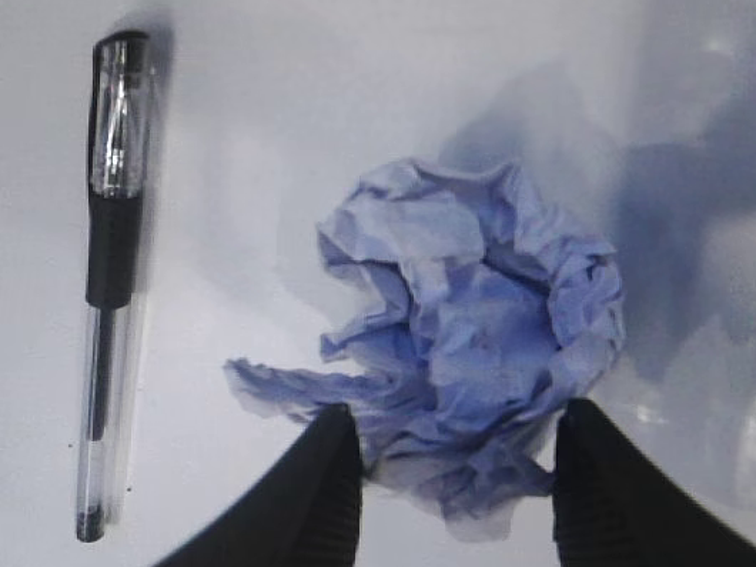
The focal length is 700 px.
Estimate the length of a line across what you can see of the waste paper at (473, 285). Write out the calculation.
Real span ≈ 6.0 cm
Endpoints: (364, 465), (533, 188)
Span in pixels = √((533 - 364)² + (465 - 188)²) = 324 px
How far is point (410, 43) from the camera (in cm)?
14.3
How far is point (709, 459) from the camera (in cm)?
15.8
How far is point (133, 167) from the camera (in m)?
0.164
